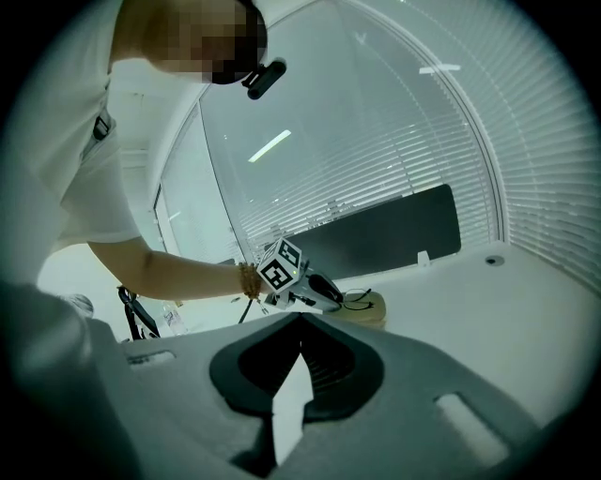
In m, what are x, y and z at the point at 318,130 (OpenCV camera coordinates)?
(0.066, -0.433, 0.474)

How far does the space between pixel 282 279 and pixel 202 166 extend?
1024mm

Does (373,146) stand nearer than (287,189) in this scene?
Yes

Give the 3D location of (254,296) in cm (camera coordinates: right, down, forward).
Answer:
(-10.4, 12.2, 28.7)

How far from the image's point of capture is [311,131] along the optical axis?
486 mm

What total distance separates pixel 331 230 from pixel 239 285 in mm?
377

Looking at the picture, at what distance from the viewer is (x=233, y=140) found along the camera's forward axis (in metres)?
0.644

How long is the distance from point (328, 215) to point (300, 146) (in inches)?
12.19

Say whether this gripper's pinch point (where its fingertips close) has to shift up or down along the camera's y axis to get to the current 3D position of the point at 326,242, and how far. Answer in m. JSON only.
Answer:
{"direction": "up", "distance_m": 0.046}

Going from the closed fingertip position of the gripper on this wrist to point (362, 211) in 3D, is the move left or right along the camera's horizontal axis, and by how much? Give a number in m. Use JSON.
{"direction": "right", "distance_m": 0.215}

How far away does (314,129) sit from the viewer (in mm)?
480

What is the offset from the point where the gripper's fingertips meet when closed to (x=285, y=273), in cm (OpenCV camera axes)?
(-2.5, 0.8, 15.3)

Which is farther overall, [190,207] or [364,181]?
[190,207]

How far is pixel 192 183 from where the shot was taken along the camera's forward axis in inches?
35.21

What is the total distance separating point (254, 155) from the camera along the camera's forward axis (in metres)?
0.616

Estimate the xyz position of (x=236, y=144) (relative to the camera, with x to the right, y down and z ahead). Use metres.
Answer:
(-0.356, -0.521, 0.644)

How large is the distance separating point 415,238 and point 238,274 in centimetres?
53.9

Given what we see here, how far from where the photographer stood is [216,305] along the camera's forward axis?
79.0 cm

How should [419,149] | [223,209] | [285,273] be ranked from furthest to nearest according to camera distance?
1. [223,209]
2. [419,149]
3. [285,273]

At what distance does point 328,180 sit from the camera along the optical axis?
51.8cm

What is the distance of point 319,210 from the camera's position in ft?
1.833

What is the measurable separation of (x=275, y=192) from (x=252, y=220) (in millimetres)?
206

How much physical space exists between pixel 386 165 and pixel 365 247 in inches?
11.86

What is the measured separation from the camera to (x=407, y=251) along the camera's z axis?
431mm

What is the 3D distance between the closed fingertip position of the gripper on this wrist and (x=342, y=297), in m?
0.250

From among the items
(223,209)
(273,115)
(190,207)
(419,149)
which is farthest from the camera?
(190,207)
